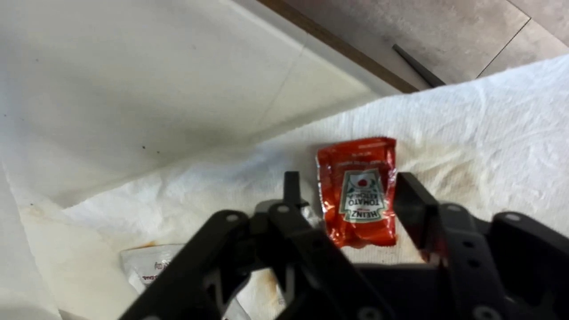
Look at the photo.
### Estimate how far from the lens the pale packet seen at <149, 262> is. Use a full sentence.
In this image, the depth of the pale packet seen at <149, 262> is roughly 0.211 m.

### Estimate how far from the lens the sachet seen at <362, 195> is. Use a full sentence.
In this image, the depth of the sachet seen at <362, 195> is roughly 0.166 m.

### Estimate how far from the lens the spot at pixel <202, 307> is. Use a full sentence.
In this image, the depth of the spot at pixel <202, 307> is roughly 0.080 m.

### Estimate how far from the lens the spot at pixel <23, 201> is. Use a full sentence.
In this image, the depth of the spot at pixel <23, 201> is roughly 0.201 m.

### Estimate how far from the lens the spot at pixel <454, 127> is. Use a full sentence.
In this image, the depth of the spot at pixel <454, 127> is roughly 0.157 m.

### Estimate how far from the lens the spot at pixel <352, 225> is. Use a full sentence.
In this image, the depth of the spot at pixel <352, 225> is roughly 0.171 m.

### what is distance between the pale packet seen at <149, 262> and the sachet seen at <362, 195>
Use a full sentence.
The Euclidean distance from the pale packet seen at <149, 262> to the sachet seen at <362, 195> measures 0.143 m.

